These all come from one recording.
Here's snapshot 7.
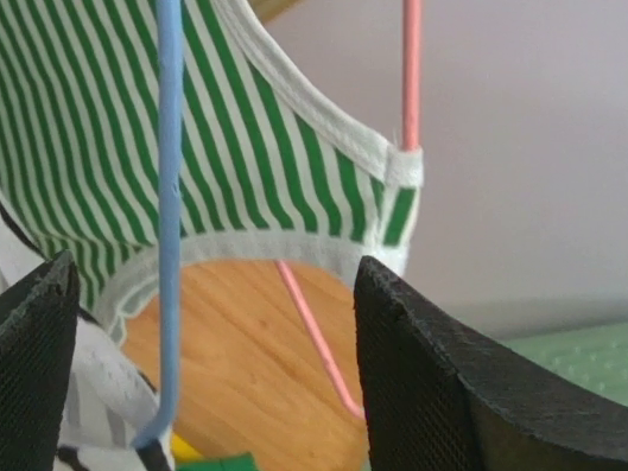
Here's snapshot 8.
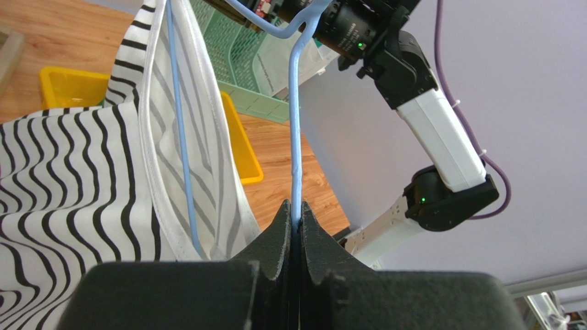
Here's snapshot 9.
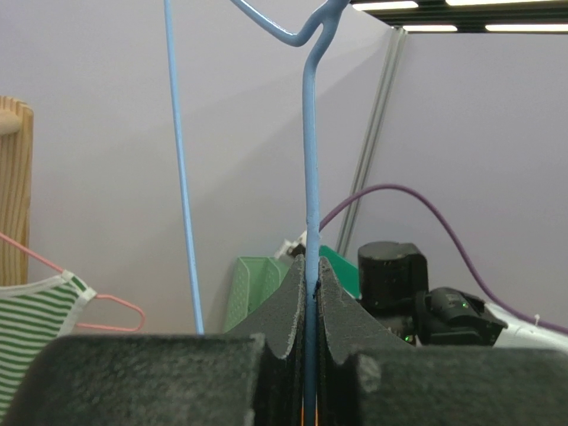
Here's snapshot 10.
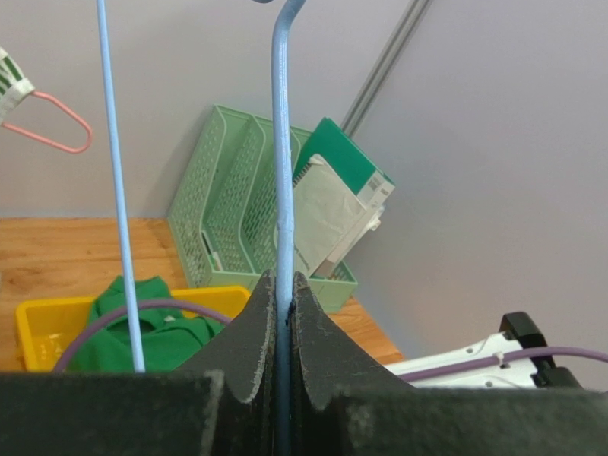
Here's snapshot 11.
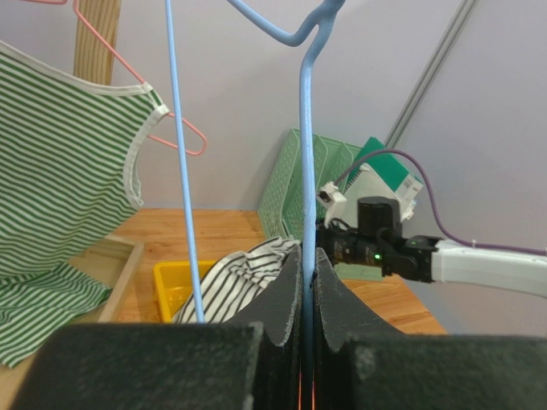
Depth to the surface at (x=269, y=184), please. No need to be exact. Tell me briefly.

1047 mm or so.

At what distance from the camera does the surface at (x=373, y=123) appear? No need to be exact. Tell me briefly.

About 1080 mm from the camera.

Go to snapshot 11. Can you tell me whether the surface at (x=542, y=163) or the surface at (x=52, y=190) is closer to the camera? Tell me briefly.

The surface at (x=52, y=190).

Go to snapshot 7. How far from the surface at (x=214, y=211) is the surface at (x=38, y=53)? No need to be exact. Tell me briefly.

About 87 mm apart.

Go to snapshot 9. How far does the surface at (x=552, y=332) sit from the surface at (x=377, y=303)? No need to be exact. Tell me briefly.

Around 211 mm, point to point.

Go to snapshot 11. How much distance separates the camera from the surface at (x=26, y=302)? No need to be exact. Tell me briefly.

I'd say 618 mm.

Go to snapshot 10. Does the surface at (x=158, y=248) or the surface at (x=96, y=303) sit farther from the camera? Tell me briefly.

My answer is the surface at (x=158, y=248).

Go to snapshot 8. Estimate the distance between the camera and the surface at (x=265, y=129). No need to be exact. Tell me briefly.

It's roughly 892 mm from the lens.

